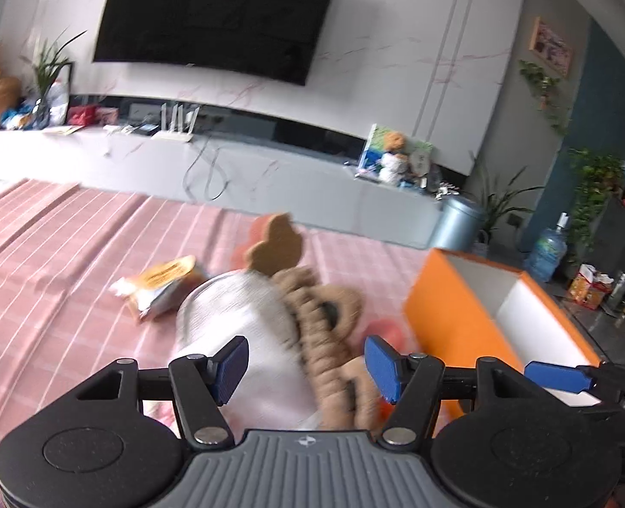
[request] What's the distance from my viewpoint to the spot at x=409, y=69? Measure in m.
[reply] 1.550 meters
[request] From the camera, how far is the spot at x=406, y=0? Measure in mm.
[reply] 1327 millimeters
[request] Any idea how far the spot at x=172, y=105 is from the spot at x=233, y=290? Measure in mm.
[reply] 1586 millimeters
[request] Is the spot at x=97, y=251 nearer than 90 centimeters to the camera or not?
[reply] Yep
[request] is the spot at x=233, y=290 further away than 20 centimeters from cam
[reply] Yep
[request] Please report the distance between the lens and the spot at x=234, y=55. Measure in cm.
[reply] 134.4 centimeters
